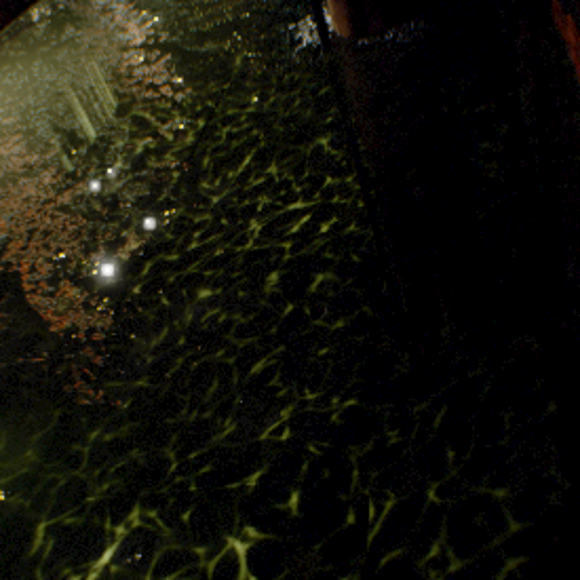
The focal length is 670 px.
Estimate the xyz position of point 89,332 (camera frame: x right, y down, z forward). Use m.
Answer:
(-3.57, 0.83, 12.08)

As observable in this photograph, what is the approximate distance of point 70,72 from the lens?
1725 cm

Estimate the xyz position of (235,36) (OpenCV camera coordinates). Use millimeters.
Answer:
(-1670, -7524, 22164)

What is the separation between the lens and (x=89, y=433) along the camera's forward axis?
396 inches

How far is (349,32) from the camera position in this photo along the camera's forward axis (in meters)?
7.19

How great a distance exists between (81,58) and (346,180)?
8163 millimetres

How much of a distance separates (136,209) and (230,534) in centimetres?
939

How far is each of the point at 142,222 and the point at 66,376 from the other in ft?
15.5

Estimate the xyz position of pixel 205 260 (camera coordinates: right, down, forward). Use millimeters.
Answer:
(-1595, -464, 13047)

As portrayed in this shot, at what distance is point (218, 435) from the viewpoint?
929cm

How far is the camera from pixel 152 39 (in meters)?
23.3

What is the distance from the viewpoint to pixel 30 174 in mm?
14881

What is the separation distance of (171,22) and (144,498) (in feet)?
59.6

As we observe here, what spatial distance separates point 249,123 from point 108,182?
4077 millimetres

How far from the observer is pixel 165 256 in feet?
45.0

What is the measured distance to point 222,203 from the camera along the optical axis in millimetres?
15101

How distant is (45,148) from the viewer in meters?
15.6
